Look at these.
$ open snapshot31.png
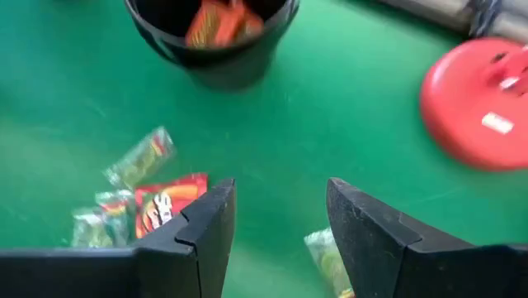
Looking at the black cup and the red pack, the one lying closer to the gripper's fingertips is the black cup.
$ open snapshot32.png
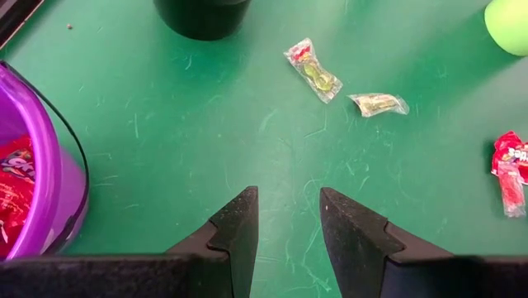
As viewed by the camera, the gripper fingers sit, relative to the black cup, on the right.
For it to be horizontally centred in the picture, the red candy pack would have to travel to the right.
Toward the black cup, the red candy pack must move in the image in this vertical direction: up.
